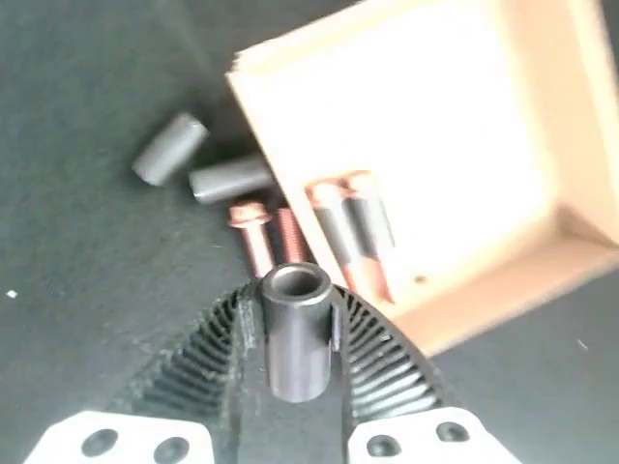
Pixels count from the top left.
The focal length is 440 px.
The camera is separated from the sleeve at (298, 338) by 12 centimeters.
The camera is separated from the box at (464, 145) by 25 centimeters.
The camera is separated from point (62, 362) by 23 centimeters.
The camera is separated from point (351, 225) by 24 centimeters.
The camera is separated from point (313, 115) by 23 centimeters.
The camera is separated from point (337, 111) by 23 centimeters.
